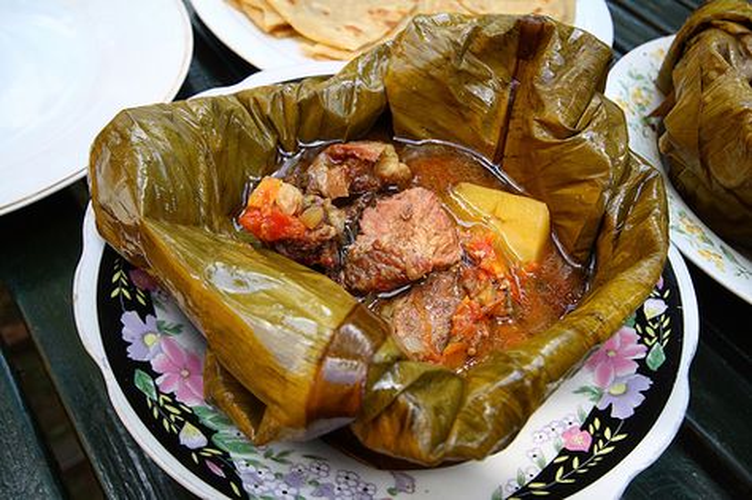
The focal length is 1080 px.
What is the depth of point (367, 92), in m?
0.492
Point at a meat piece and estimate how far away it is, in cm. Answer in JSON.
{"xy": [402, 242], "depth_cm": 45.6}
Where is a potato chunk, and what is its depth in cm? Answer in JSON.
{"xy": [506, 219], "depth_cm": 48.1}
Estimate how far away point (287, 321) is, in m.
0.371
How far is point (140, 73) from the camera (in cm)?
56.6
